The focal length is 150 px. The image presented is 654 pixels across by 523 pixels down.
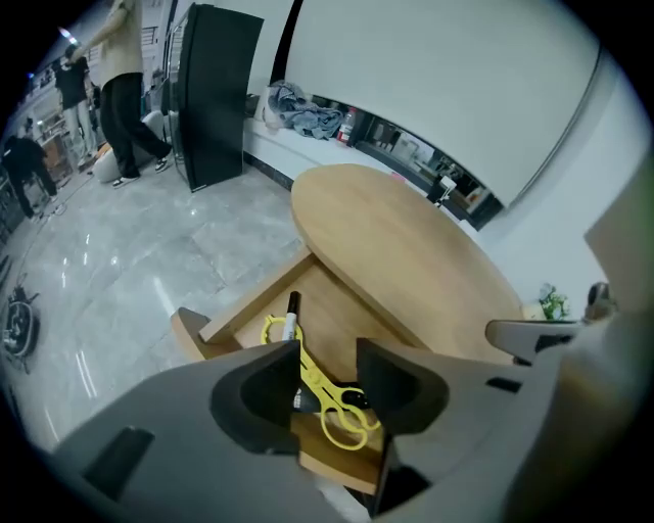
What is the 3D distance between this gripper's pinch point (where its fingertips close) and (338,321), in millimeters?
148

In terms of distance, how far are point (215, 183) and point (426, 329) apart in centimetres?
126.1

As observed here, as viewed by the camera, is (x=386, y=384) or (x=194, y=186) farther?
(x=194, y=186)

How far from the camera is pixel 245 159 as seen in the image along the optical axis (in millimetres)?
1065

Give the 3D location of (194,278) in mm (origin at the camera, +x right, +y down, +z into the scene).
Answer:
(-538, 69, 496)

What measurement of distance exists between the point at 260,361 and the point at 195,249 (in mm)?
765

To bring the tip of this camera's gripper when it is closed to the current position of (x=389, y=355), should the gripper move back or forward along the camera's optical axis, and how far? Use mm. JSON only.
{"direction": "back", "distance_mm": 40}

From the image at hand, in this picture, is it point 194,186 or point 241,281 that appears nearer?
point 241,281

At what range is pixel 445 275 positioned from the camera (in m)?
0.237

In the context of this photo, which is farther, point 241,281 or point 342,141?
point 342,141

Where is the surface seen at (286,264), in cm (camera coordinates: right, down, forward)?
(-6.1, 0.4, 21.1)

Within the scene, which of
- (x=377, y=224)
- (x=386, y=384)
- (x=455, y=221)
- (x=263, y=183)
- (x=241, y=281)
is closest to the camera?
(x=386, y=384)

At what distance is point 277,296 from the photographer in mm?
249

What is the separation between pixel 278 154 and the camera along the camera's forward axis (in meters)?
0.858

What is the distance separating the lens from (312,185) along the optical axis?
264 millimetres

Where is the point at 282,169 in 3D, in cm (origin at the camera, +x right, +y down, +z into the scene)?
(-31.5, -61.1, 91.1)

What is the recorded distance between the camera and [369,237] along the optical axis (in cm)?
22.3

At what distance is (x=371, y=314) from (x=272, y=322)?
0.562 feet

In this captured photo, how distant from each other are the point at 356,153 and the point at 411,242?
0.763 meters

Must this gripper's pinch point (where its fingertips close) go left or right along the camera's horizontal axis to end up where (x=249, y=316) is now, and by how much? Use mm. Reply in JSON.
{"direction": "left", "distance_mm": 126}

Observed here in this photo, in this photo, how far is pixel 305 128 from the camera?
68.8 centimetres

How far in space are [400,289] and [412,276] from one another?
0.131ft

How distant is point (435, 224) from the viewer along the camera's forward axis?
0.358m

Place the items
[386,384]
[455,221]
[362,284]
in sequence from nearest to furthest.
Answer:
[386,384], [362,284], [455,221]

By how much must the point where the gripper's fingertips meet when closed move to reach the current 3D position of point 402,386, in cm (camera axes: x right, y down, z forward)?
(2.4, 0.2, -5.6)

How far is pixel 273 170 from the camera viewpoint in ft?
3.147

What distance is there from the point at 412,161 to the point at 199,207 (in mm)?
1392
